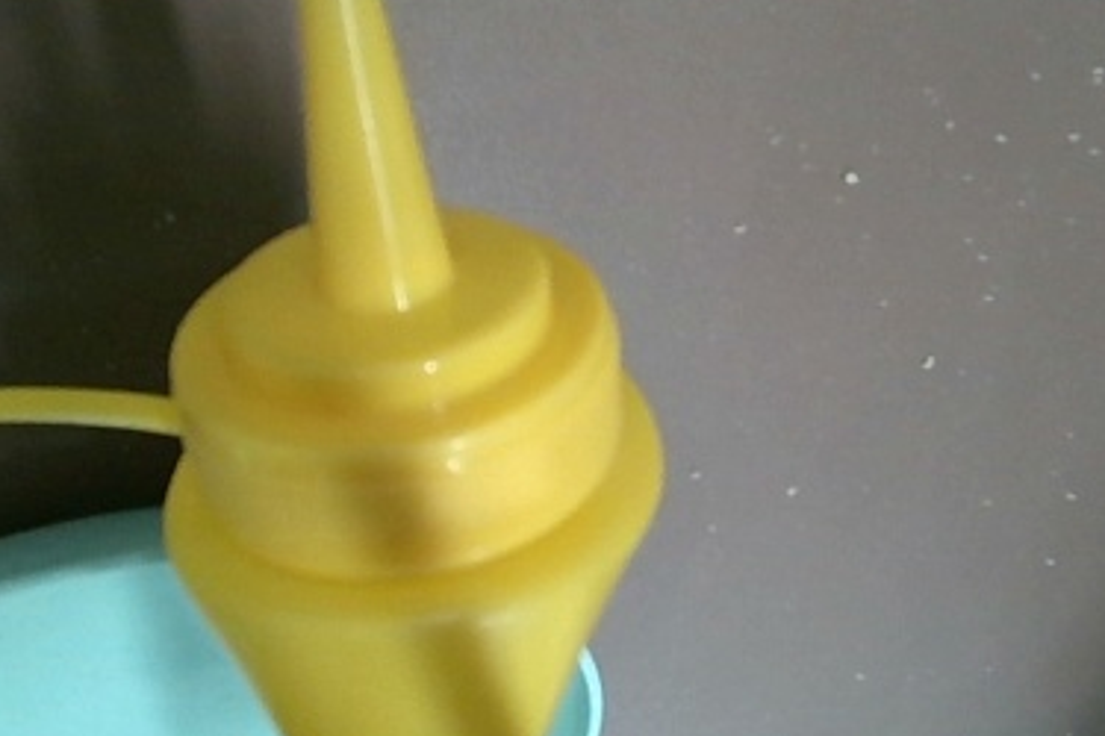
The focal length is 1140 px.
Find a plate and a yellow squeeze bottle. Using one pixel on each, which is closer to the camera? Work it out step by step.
Plate: pixel (27, 702), depth ≈ 23.2 cm
Yellow squeeze bottle: pixel (414, 496), depth ≈ 10.5 cm
Comparison: 10.5 < 23.2
Closer: yellow squeeze bottle
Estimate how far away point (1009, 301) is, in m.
0.27
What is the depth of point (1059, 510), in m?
0.36
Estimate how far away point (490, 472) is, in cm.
10.5
